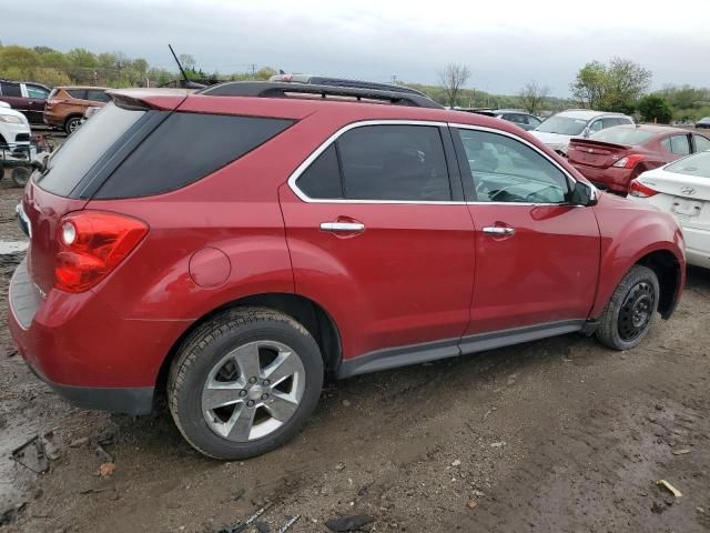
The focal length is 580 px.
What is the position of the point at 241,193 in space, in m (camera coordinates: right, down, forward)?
(-0.51, -0.33, 2.60)

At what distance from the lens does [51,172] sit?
283 centimetres

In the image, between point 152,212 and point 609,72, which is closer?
point 152,212

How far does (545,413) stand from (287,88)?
2.39 meters

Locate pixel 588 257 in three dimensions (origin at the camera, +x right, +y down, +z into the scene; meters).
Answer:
(1.55, -0.06, 3.81)

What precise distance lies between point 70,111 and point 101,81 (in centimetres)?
2683

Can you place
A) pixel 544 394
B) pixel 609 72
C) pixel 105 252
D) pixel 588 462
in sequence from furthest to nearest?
pixel 609 72
pixel 544 394
pixel 588 462
pixel 105 252

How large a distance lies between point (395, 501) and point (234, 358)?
99 centimetres

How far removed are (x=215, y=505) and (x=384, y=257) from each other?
1399 millimetres

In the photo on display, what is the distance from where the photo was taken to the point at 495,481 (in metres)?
2.81

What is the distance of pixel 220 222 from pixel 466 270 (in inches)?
56.5

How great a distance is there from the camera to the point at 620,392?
375cm

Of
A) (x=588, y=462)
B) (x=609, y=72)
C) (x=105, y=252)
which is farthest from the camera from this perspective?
(x=609, y=72)

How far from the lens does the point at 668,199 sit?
19.4 feet

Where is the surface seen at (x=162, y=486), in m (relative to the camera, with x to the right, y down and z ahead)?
(-0.89, 1.02, 2.67)

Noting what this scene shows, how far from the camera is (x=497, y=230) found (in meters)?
3.30

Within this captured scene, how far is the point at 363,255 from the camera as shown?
2855mm

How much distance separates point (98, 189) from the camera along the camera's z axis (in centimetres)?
241

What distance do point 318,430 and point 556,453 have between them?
128 centimetres

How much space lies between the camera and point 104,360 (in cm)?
244

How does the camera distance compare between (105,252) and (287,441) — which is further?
(287,441)

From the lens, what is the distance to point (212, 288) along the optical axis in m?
2.50

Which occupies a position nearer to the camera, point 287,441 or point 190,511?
point 190,511
